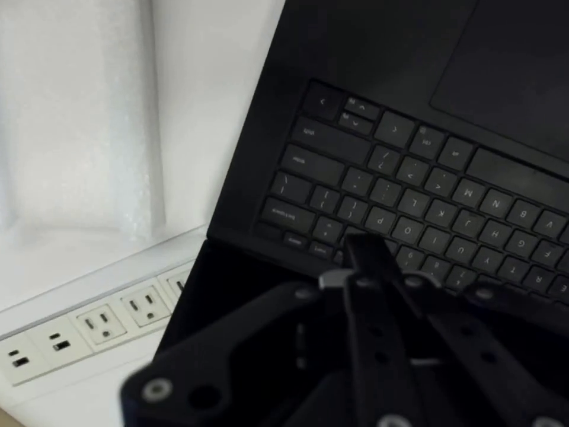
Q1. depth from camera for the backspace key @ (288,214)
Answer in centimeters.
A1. That's 27.9 cm.

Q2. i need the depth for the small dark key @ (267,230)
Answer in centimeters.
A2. Somewhere near 28.3 cm.

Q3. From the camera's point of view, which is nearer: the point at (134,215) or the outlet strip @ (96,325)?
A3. Looks like the point at (134,215).

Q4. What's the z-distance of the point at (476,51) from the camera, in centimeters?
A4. The depth is 24.3 cm.

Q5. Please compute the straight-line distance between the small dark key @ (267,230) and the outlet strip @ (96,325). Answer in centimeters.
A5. Around 15.0 cm, point to point.

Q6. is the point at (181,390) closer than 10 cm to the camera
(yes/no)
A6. yes

